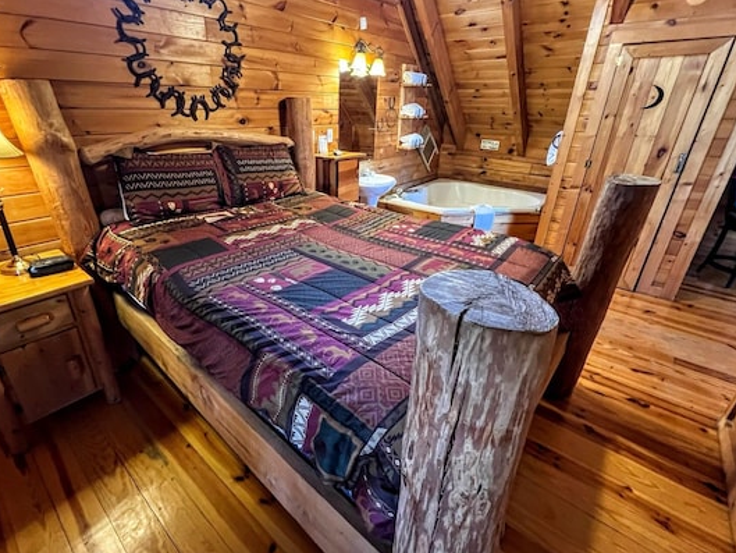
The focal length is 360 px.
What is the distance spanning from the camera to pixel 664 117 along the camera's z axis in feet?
8.47

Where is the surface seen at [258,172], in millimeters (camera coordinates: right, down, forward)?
(-719, -675, 2209)

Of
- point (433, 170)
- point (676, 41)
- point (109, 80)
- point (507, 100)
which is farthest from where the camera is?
point (433, 170)

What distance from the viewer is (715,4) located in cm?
230

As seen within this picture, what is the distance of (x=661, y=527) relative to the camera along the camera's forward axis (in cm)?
133

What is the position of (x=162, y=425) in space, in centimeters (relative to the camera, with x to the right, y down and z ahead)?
(-91, 65, 151)

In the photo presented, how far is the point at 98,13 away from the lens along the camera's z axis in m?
1.60

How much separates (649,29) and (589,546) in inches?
119

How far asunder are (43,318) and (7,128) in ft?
3.02

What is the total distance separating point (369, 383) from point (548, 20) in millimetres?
3516

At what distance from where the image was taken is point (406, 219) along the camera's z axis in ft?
6.76

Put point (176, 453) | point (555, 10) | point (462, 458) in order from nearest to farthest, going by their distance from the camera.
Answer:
point (462, 458) < point (176, 453) < point (555, 10)

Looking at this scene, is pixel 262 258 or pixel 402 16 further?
pixel 402 16

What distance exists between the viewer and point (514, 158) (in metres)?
4.29

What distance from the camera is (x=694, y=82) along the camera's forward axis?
8.00 ft

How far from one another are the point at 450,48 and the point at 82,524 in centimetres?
432

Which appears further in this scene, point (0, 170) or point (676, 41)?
point (676, 41)

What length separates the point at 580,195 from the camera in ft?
9.89

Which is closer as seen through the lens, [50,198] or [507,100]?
[50,198]

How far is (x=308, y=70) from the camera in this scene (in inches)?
107

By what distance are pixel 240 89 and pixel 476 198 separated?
3.01m

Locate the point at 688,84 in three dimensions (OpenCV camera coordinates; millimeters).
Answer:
(2056, -1254, 2462)

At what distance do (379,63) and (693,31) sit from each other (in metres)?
2.08
